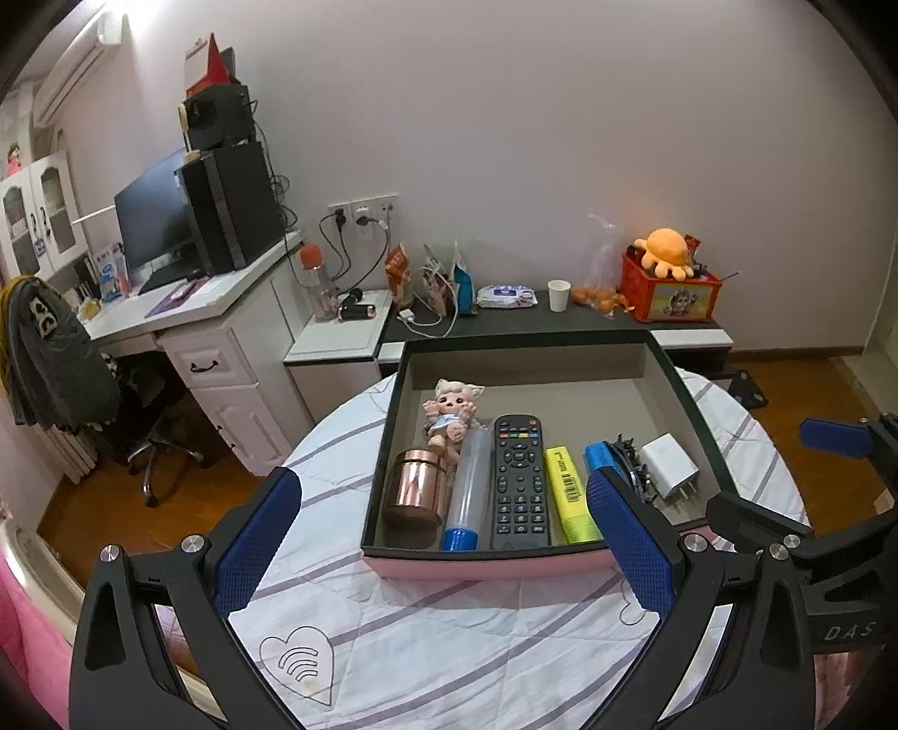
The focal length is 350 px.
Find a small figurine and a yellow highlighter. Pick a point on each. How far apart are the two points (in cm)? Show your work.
Small figurine: at (450, 414), depth ≈ 30.5 cm
Yellow highlighter: at (568, 492), depth ≈ 25.2 cm
Gap in the image plane ≈ 11.1 cm
Depth gap = 30.5 - 25.2 = 5.3 cm
Total distance = sqrt(gap in the image plane^2 + depth gap^2) = sqrt(11.1^2 + 5.3^2) = 12.3 cm
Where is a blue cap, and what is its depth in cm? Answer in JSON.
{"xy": [456, 538], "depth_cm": 22.9}
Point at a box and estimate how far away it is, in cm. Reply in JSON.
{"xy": [659, 300], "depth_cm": 93.5}
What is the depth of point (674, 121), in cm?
73.8
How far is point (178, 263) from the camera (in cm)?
104.5
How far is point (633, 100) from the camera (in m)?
0.730
